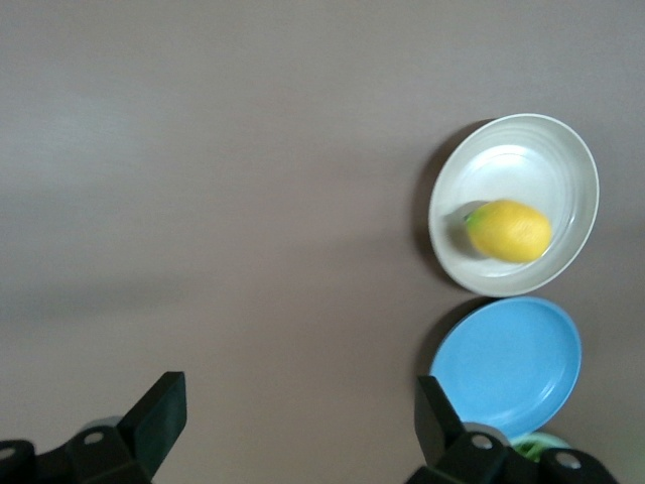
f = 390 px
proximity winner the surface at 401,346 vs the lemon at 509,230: The lemon at 509,230
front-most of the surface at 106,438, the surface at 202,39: The surface at 106,438
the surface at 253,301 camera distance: 42.6 centimeters
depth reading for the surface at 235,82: 37.5 centimeters
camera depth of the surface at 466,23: 39.4 centimeters
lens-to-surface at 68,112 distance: 35.9 centimeters
